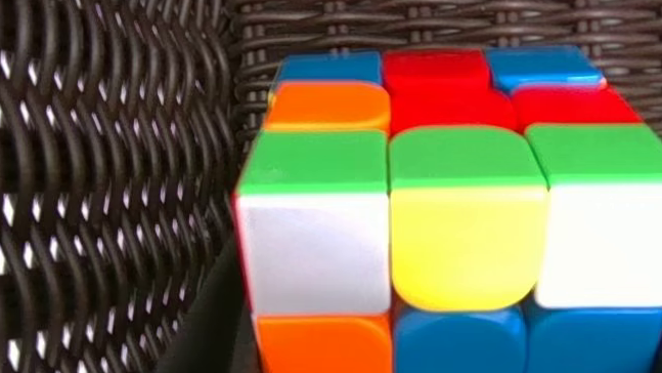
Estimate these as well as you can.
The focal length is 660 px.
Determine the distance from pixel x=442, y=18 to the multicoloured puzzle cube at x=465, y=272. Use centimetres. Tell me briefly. Between pixel x=442, y=18 and the multicoloured puzzle cube at x=465, y=272, the distance is 9.3 centimetres.
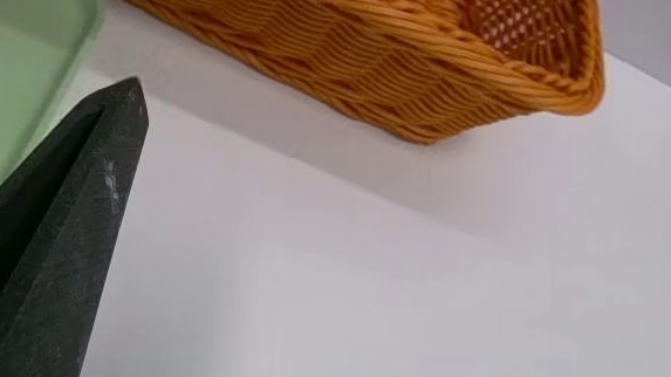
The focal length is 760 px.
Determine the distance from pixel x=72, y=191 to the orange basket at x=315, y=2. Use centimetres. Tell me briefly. Between pixel x=72, y=191 and the orange basket at x=315, y=2, the distance is 21.7 centimetres.
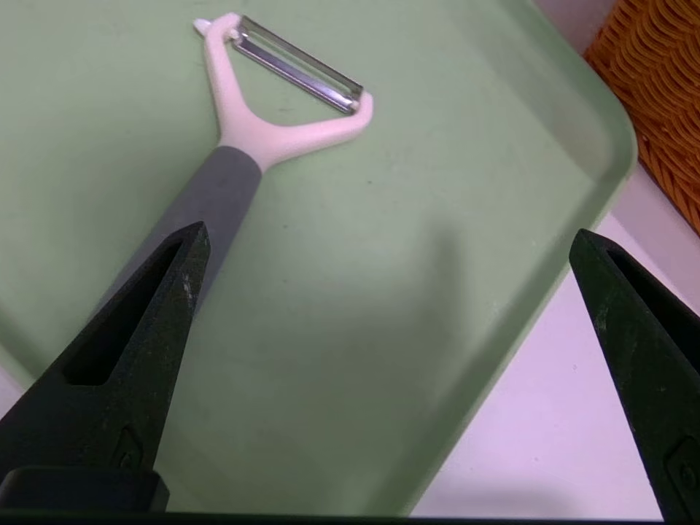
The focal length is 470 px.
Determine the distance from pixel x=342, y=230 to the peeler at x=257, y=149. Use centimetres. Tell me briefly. Between pixel x=342, y=230 and the peeler at x=257, y=149, the distance is 4.0 centimetres.
